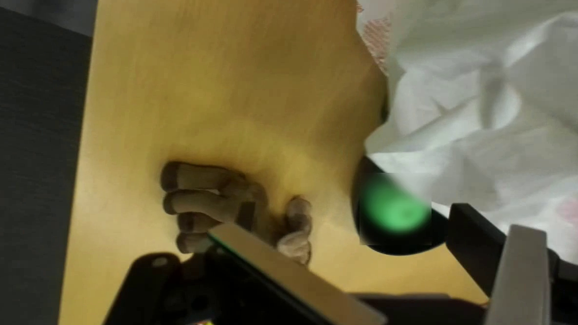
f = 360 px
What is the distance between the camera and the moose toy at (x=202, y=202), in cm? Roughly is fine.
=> 41 cm.
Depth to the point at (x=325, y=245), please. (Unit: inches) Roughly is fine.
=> 21 in.
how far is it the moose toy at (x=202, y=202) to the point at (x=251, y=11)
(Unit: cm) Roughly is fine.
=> 21 cm.
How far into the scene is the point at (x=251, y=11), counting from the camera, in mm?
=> 342 mm.
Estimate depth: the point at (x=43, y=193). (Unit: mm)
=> 1303 mm.
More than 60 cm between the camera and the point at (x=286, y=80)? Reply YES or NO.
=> NO.
